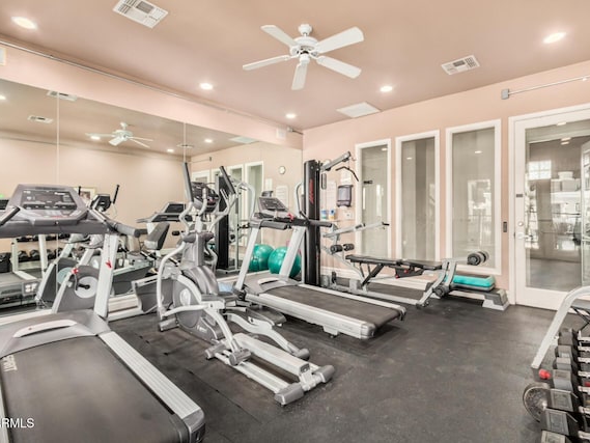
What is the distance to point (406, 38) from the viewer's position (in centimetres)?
335

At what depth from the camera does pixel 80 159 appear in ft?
12.7

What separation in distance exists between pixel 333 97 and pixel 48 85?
12.1 feet

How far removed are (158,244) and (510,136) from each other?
16.4 feet

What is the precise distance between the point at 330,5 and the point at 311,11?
18 cm

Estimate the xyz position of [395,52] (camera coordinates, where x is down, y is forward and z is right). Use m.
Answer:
(-1.93, 3.63, 1.15)

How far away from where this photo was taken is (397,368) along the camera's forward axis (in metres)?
2.61

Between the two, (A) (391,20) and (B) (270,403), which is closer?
(B) (270,403)

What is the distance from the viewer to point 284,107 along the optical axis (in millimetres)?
5475

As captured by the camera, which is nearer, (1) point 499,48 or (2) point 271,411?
(2) point 271,411

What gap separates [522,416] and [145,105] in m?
5.07

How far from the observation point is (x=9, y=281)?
11.7ft

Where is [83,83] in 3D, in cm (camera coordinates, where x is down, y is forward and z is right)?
(-166, 379, -254)

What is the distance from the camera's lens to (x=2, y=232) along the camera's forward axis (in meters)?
2.14

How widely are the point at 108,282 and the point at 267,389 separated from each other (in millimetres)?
1569

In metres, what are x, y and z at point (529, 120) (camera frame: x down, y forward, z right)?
(-1.36, 4.31, 3.16)

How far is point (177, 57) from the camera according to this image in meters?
3.73

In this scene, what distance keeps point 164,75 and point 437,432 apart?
15.4ft

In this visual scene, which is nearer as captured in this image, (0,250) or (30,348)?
(30,348)

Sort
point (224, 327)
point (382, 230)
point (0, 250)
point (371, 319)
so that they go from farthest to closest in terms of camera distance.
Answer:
point (382, 230) → point (0, 250) → point (371, 319) → point (224, 327)

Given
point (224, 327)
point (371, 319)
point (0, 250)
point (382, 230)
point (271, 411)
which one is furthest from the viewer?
point (382, 230)

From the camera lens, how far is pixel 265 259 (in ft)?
19.7

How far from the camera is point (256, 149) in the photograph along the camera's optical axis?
633 centimetres
